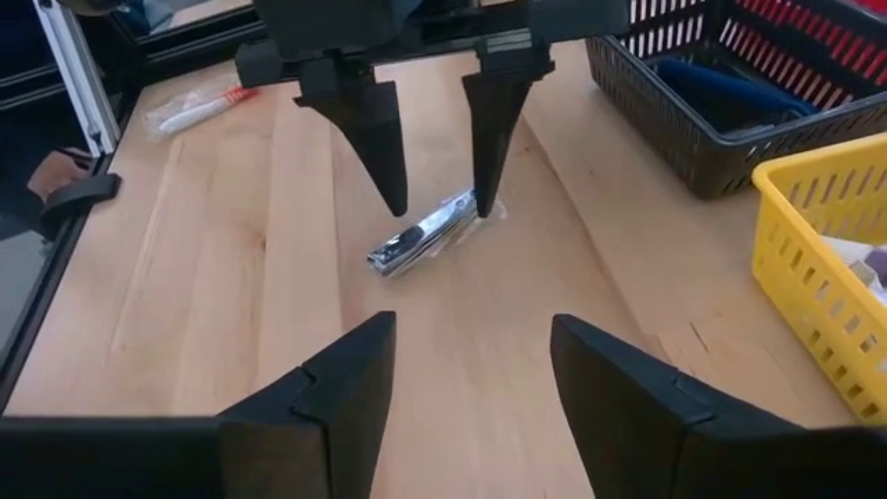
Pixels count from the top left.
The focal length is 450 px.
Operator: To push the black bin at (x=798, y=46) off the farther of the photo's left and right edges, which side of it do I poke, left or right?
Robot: right
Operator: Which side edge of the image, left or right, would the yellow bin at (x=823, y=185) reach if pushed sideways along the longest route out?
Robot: left
